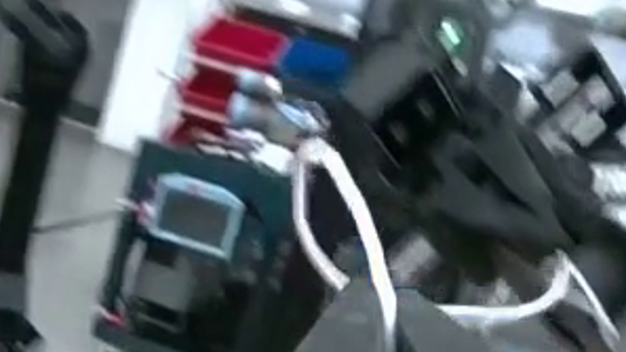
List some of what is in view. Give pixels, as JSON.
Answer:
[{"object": "white cord", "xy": [372, 243]}]

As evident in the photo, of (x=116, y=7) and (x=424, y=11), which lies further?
(x=116, y=7)

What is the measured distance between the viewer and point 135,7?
5701mm

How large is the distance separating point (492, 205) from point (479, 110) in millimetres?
60

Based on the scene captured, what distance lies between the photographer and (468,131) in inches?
13.65

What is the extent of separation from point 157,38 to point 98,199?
1.602 m

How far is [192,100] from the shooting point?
4134mm

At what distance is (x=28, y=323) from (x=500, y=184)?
1.583 feet

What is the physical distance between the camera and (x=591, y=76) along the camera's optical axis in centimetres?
35.9

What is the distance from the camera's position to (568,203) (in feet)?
0.949

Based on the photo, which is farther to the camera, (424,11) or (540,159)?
(424,11)

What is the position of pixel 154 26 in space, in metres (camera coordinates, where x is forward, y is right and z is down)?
(5.691, -1.307, -1.233)

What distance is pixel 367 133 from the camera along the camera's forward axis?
1.164 feet

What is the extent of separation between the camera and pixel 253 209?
94.35 inches

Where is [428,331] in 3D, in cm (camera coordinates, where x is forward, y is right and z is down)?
(8.4, 1.4, 1.9)

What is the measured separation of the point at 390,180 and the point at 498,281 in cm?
7.6

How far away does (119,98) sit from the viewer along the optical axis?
581.5 cm

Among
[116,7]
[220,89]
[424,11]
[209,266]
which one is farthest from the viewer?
[116,7]
